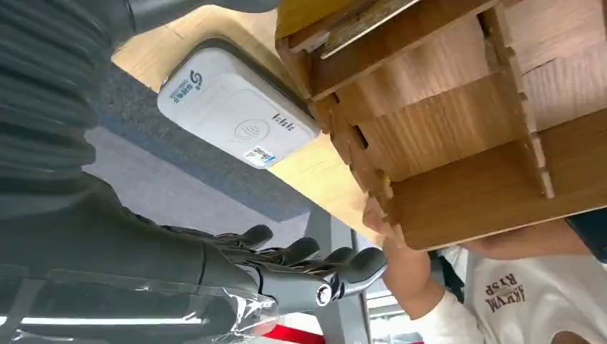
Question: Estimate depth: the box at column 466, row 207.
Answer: 224 millimetres

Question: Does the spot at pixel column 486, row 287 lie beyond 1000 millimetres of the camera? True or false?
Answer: False

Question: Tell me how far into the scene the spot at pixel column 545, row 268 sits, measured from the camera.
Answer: 658 millimetres

